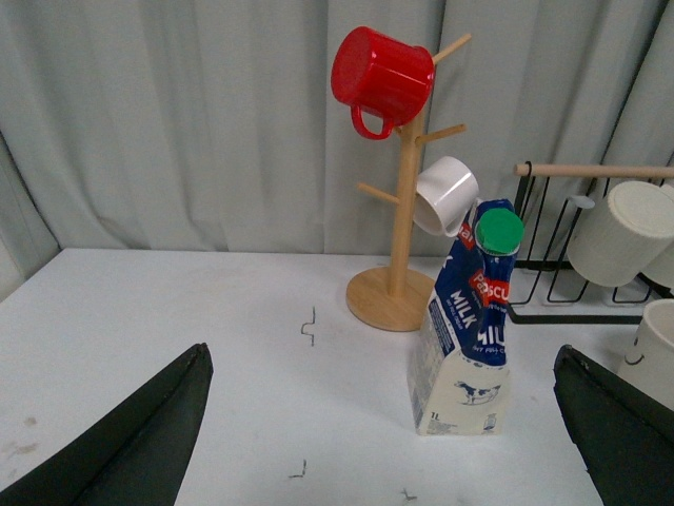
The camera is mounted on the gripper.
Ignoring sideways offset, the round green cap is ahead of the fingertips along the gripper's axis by 174 millimeters.
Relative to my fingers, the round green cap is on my right.
